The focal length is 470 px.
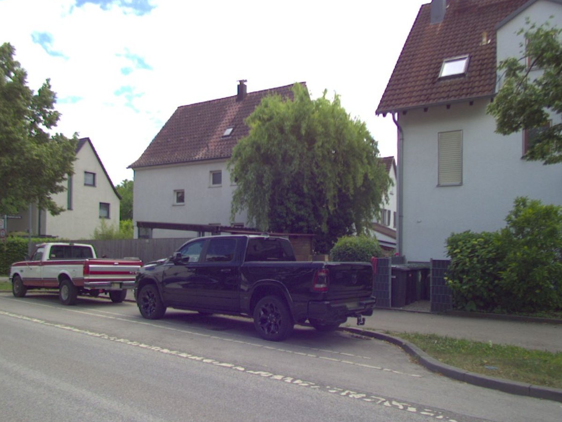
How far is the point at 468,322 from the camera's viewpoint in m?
9.98

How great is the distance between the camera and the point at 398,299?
12.0 m

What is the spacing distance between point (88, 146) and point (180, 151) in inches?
718

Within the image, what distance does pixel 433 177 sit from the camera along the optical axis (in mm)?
14872

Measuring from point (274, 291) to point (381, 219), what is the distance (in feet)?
41.6

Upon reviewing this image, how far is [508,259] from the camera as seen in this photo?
10.8 meters

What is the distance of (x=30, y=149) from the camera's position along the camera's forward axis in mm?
18172

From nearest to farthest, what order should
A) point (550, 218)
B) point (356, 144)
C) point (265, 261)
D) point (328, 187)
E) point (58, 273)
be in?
point (265, 261), point (550, 218), point (58, 273), point (328, 187), point (356, 144)

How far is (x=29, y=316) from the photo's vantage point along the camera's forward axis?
10525 millimetres

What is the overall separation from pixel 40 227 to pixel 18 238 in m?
3.01

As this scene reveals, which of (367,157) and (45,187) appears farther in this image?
(45,187)

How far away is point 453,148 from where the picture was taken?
48.2 ft

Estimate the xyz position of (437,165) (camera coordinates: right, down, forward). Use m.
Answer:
(4.80, -1.37, 14.85)

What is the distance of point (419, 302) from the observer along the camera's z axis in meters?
13.6

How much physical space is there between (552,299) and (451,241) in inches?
96.8

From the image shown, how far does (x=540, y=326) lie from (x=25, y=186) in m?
19.0

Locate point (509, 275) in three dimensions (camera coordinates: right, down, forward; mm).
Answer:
(4843, 1354, 10206)

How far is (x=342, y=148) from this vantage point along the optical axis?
59.4ft

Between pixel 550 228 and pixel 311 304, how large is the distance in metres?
5.76

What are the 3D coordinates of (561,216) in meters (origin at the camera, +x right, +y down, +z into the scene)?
(6.00, 0.14, 10.40)

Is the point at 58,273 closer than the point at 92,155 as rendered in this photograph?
Yes

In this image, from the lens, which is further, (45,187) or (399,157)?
(45,187)

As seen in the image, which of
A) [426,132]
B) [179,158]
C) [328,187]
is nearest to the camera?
[426,132]
